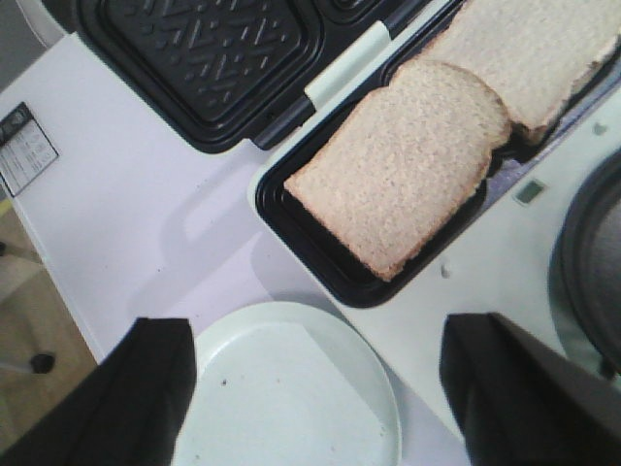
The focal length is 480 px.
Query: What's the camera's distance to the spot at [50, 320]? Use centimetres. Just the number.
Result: 151.5
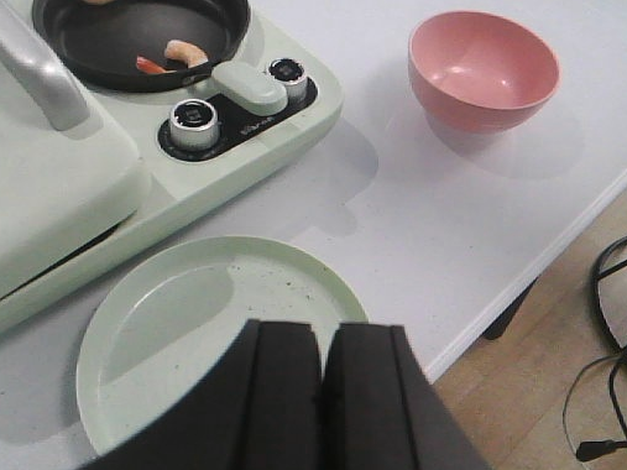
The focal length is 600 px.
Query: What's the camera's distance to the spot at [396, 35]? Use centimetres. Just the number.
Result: 62.9
